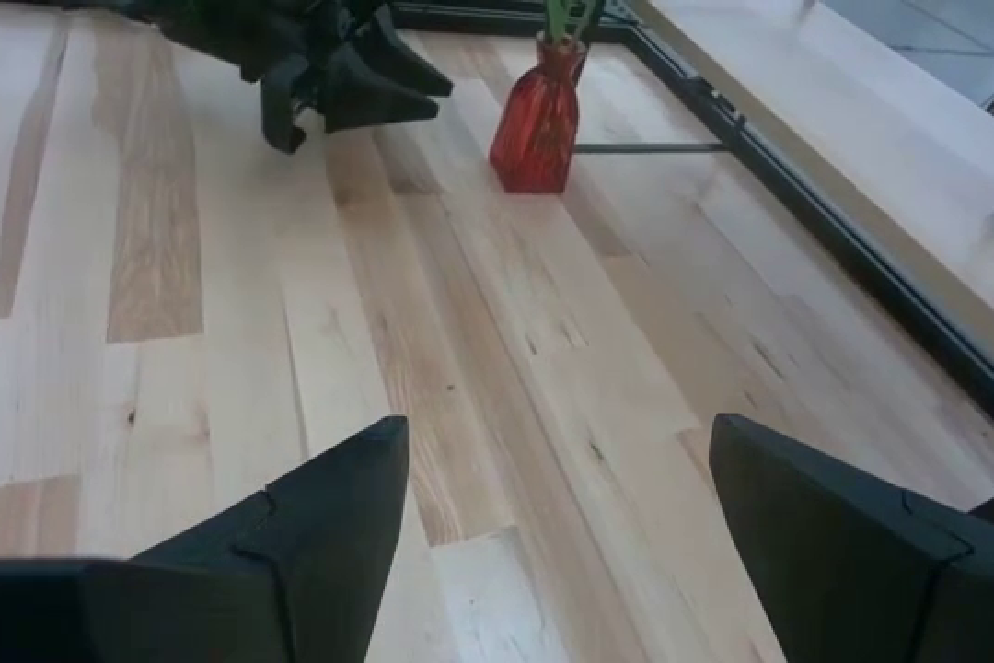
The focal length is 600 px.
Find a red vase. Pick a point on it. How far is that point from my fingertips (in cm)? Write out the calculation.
Where the fingertips would meet: pixel (562, 436), depth ≈ 10.9 cm
Red vase: pixel (532, 146), depth ≈ 45.1 cm
Ahead = object depth - fingertip depth = 45.1 - 10.9 = 34.2 cm
Right of the fingertips ≈ 1.1 cm
Down from the fingertips ≈ -16.0 cm
Distance = √(ahead² + right² + down²) = √(34.2² + 1.1² + (-16.0)²) = 37.8 cm
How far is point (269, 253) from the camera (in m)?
0.373
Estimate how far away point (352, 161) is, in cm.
45.6
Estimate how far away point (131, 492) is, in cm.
25.8
